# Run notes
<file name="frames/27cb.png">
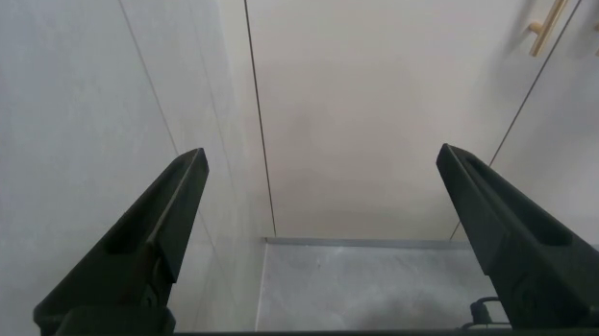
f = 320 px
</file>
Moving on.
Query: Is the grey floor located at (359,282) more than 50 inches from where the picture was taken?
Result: Nope
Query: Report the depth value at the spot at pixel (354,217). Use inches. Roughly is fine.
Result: 29 inches
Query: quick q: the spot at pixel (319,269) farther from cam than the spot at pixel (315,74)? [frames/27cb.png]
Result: Yep
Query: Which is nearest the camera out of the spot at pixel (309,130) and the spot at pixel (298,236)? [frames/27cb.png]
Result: The spot at pixel (309,130)
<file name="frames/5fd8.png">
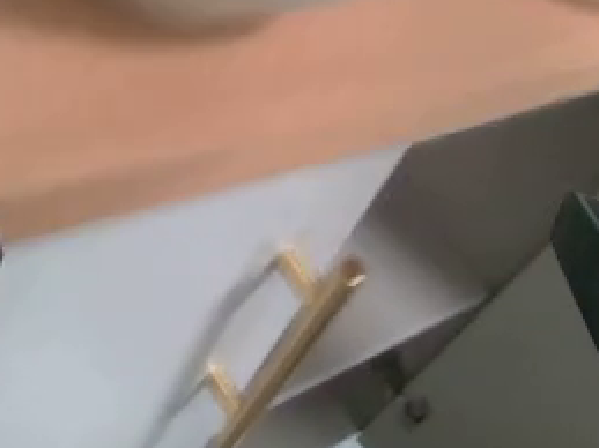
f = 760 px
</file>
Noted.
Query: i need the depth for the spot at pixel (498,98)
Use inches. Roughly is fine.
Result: 12 inches
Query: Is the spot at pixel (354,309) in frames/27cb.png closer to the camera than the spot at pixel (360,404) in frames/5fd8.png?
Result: Yep
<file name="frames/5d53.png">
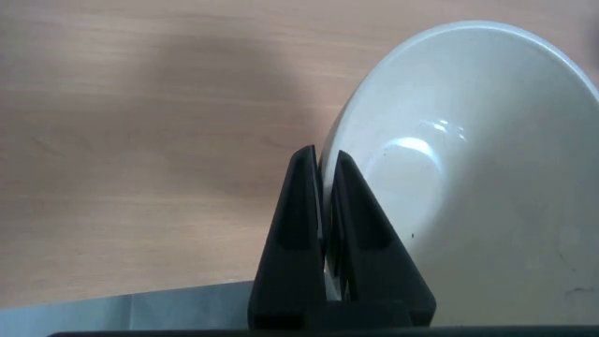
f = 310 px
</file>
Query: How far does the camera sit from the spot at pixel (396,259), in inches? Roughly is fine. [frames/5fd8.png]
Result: 31 inches
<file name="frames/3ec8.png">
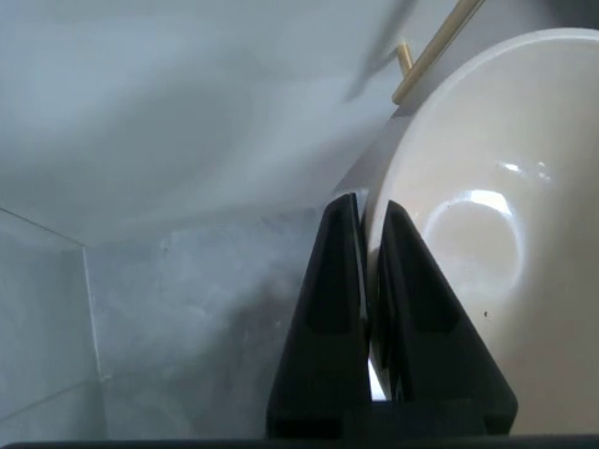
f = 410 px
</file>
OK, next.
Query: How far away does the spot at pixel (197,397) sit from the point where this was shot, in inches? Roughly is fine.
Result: 31 inches
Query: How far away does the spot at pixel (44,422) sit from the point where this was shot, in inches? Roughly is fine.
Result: 23 inches
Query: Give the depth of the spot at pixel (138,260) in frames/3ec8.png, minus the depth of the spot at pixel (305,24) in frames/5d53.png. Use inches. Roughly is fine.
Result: 18 inches
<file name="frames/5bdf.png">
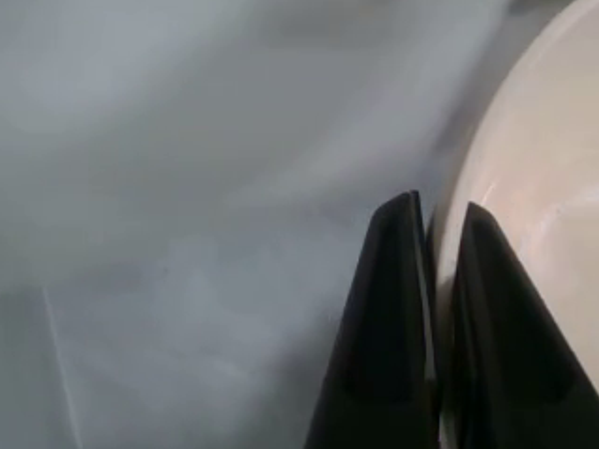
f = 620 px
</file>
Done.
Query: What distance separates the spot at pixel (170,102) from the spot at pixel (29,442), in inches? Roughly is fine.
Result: 19 inches
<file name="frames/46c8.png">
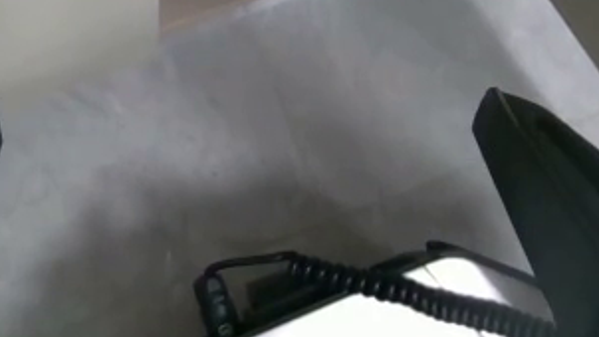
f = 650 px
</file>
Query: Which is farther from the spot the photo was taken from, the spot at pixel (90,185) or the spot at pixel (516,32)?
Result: The spot at pixel (516,32)
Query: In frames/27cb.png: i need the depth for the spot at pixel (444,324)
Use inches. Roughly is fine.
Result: 29 inches
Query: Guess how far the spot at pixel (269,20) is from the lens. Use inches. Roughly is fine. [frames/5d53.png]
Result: 13 inches
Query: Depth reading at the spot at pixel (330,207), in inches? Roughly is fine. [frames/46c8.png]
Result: 31 inches
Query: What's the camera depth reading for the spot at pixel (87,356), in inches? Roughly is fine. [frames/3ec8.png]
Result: 29 inches
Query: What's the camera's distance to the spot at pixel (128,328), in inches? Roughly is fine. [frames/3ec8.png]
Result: 31 inches
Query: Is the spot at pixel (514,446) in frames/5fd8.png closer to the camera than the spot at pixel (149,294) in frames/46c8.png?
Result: Nope
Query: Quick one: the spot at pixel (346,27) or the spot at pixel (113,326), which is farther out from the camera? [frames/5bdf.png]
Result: The spot at pixel (113,326)
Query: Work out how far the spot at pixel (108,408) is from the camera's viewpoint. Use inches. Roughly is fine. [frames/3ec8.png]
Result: 30 inches
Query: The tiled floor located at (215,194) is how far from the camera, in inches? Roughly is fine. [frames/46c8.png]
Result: 29 inches
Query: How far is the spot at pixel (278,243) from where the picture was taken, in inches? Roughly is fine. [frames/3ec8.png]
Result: 34 inches
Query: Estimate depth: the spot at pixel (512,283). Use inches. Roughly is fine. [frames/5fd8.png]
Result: 31 inches
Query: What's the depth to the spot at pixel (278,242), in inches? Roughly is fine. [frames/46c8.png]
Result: 30 inches
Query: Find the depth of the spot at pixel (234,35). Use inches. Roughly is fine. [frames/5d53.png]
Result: 12 inches
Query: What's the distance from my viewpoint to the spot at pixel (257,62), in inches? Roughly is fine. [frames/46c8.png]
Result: 30 inches
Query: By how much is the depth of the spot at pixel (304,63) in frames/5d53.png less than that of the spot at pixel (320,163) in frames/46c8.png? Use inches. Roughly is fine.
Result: 18 inches
